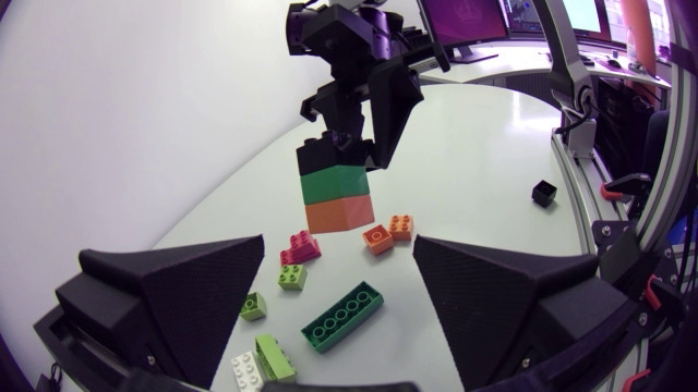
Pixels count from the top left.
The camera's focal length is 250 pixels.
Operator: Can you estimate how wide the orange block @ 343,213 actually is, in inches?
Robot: 0.7
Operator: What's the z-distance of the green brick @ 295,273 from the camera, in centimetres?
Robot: 31.5
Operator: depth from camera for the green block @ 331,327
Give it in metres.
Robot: 0.239
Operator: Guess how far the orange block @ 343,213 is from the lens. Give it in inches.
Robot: 5.8
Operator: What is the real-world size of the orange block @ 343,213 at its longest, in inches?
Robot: 1.7
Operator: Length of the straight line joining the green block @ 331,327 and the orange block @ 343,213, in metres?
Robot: 0.171
